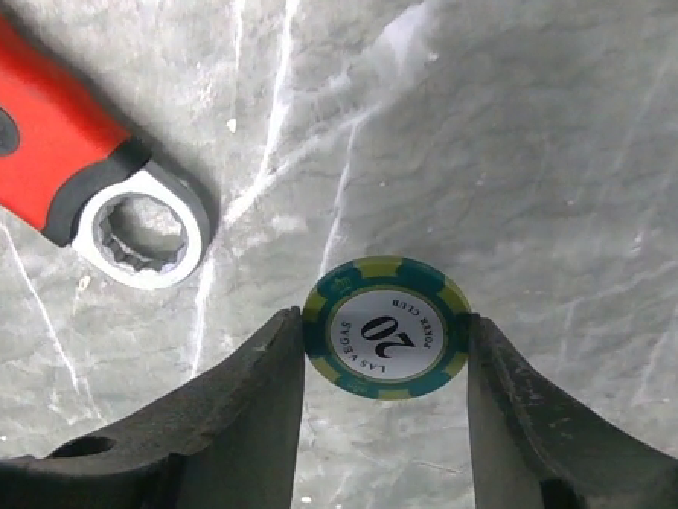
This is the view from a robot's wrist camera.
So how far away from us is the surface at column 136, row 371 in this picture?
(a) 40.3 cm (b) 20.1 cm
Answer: (b) 20.1 cm
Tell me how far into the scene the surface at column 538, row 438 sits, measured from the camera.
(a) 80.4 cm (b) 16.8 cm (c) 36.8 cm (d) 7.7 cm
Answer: (d) 7.7 cm
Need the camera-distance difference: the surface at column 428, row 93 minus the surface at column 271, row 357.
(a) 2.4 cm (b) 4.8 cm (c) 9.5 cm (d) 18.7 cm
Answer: (b) 4.8 cm
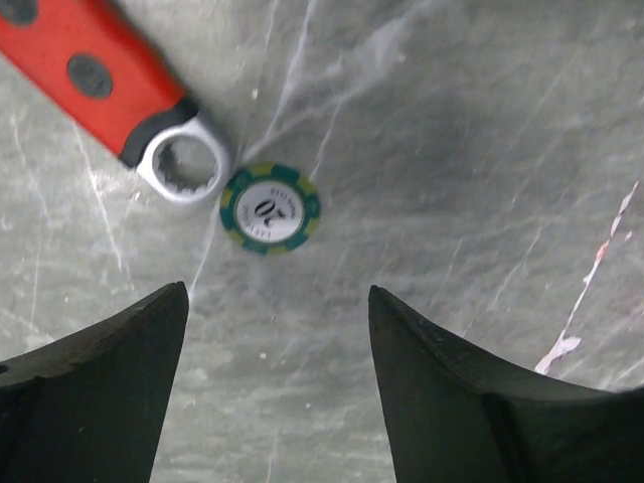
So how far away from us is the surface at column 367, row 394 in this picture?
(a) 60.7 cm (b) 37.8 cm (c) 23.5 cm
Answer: (c) 23.5 cm
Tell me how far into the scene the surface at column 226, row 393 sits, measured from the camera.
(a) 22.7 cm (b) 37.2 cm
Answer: (a) 22.7 cm
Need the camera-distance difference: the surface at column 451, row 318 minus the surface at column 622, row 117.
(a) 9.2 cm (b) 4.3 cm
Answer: (b) 4.3 cm
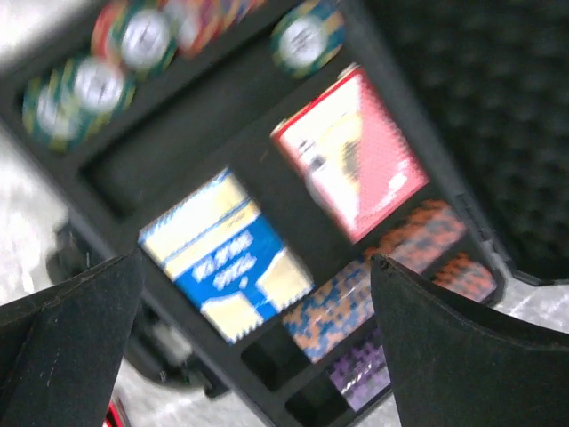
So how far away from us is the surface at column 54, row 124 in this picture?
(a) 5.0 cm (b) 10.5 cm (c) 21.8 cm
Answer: (c) 21.8 cm
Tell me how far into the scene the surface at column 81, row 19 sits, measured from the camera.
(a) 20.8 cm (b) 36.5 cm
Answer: (a) 20.8 cm
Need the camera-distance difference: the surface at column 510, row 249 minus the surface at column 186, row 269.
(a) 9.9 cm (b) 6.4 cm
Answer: (b) 6.4 cm
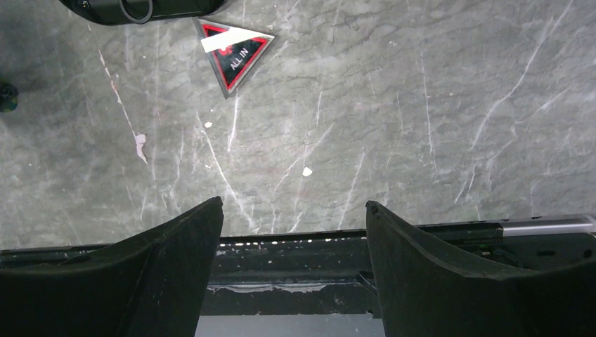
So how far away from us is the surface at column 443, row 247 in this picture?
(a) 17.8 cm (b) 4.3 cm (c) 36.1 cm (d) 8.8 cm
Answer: (d) 8.8 cm
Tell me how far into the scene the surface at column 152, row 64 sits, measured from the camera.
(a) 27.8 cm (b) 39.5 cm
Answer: (a) 27.8 cm
